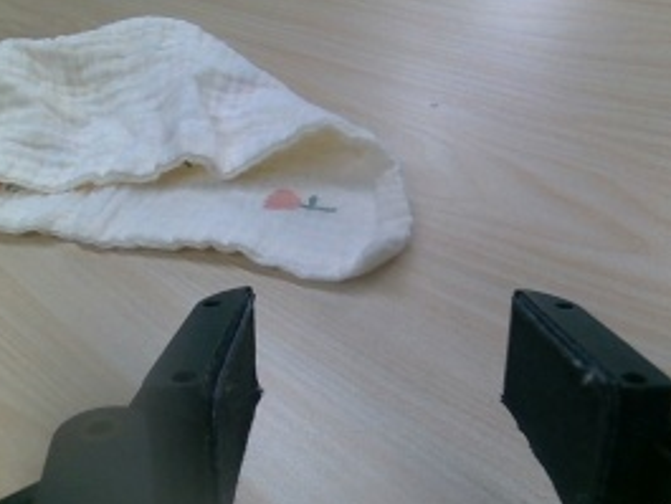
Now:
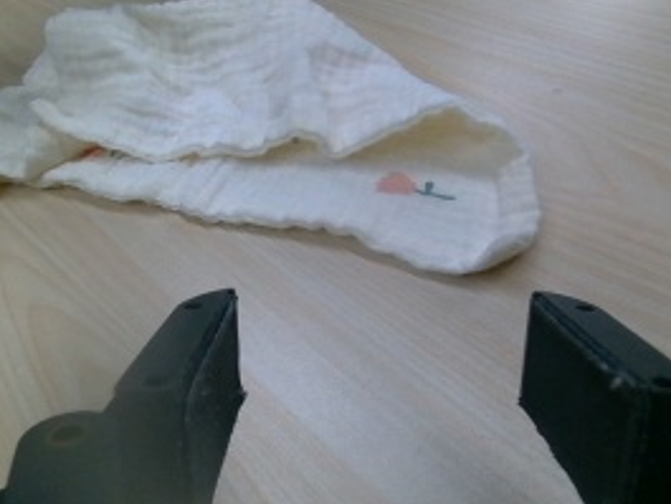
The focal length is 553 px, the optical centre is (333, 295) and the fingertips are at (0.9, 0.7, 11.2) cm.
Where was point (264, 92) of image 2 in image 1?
[157, 119]
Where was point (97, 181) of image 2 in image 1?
out of view
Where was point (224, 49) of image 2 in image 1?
[117, 80]
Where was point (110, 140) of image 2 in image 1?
[4, 174]
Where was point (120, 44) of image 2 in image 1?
[12, 79]
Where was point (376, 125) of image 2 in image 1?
[260, 145]
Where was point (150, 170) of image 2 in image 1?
[46, 202]
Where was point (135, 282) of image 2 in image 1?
[30, 313]
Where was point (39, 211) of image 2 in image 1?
out of view
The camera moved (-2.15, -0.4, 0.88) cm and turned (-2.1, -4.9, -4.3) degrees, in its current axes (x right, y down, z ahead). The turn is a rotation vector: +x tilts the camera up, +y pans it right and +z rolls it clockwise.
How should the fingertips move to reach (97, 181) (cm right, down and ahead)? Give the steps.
Same point in image 1: out of view, so can't triangulate
Estimated depth: about 23.2 cm
Right of the camera = (x - centre x) * depth / focal length = (97 - 333) * 23.2 / 553 = -9.9 cm
Down from the camera = (y - centre y) * depth / focal length = (181 - 295) * 23.2 / 553 = -4.8 cm
From the fingertips = (right, down, depth) - fingertips = (-9.9, -4.8, 23.2) - (0.9, 0.7, 11.2) = (-10.8, -5.5, 12.0) cm
Between the fingers? no
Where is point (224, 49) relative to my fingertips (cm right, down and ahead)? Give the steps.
Same point in image 1: (117, 80)
Lens distortion: small
With the camera's turn undone = (117, 80) rotated by (2.1, 4.9, 4.3) degrees = (184, 49)
Disparity in x = 184 - 224 = -40 px
Pixels from centre = 184 - 333 = -149 px
Depth = (focal length * move right - pixels from centre * move ahead) / disparity = (553 * (-2.15) - (-149) * 0.88) / (-40) = (-1188.95 - (-131.12)) / (-40) = -1057.83 / (-40) = 26.4 cm
Right of the camera = (x - centre x) * depth / focal length = (224 - 333) * 26.4 / 553 = -5.2 cm
Down from the camera = (y - centre y) * depth / focal length = (49 - 295) * 26.4 / 553 = -11.7 cm
From the fingertips = (right, down, depth) - fingertips = (-5.2, -11.7, 26.4) - (0.9, 0.7, 11.2) = (-6.1, -12.4, 15.2) cm
Between the fingers? no
